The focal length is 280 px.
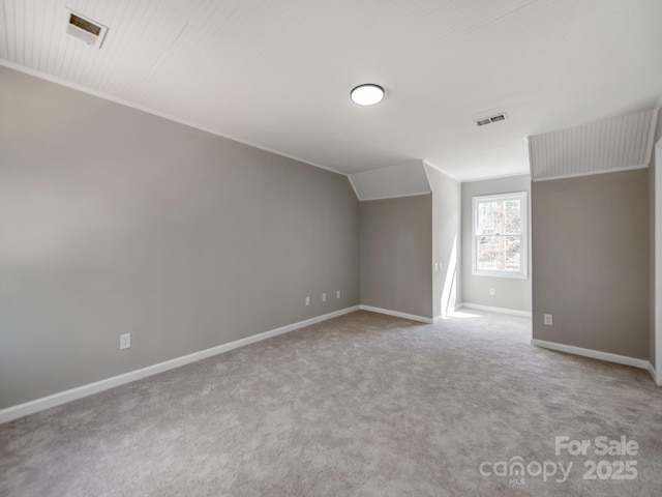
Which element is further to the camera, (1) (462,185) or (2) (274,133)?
(1) (462,185)

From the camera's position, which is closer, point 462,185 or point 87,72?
point 87,72

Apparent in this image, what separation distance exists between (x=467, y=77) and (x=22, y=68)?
10.9ft

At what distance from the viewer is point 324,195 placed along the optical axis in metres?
4.63

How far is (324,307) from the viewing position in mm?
4684

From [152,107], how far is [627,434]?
15.1ft

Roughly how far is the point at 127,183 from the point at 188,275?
1.05 m

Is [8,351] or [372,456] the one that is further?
[8,351]

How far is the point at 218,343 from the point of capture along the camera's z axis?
3275 mm

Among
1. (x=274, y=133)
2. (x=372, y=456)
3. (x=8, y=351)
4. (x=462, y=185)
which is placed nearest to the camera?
(x=372, y=456)

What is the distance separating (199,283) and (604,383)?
13.5ft

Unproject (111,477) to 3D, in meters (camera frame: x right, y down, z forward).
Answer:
(-1.24, 1.29, 1.57)

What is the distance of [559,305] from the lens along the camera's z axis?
3393 mm

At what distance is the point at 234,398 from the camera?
2371mm

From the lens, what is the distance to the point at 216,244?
3250mm

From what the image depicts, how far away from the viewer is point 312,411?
2188mm

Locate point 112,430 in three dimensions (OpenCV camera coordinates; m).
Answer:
(-1.54, 1.28, 1.96)

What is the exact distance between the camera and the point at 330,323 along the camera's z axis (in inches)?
177

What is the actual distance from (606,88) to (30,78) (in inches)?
176

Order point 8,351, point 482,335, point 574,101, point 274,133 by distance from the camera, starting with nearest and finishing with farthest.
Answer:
point 8,351 → point 574,101 → point 274,133 → point 482,335

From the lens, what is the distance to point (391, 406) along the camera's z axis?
7.39 feet

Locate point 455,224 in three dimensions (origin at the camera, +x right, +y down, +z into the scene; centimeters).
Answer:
(238, -46, 532)

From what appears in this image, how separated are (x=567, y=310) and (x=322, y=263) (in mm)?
3275
